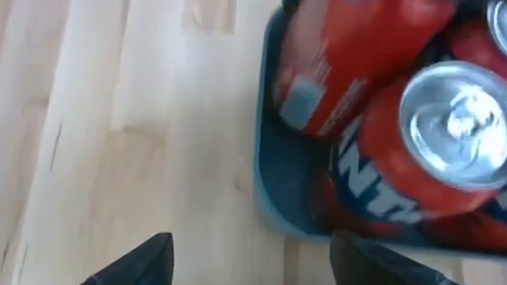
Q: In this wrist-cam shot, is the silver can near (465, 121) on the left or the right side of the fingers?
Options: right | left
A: right
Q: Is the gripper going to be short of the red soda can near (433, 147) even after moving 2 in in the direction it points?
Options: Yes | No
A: No
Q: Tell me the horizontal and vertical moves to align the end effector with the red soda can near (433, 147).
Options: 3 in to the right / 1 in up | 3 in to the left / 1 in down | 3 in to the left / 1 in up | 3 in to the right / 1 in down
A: 3 in to the right / 1 in up
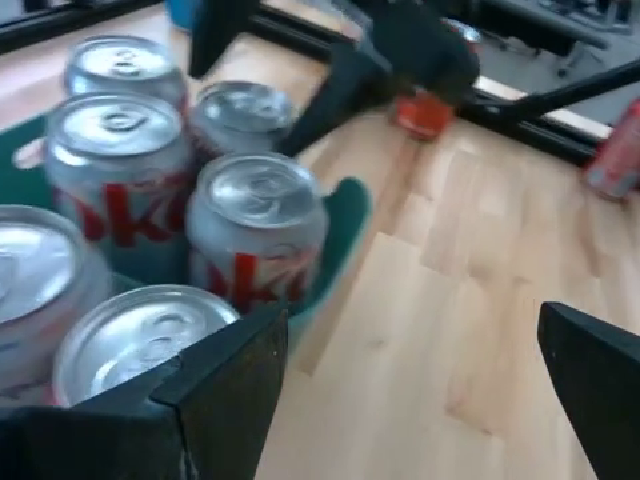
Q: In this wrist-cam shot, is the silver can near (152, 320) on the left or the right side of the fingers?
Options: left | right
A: left
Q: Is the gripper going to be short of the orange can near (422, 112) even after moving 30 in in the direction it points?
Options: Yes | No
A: No
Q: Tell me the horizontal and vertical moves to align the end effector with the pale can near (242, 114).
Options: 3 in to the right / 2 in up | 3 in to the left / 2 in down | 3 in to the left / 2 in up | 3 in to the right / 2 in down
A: 3 in to the left / 2 in up
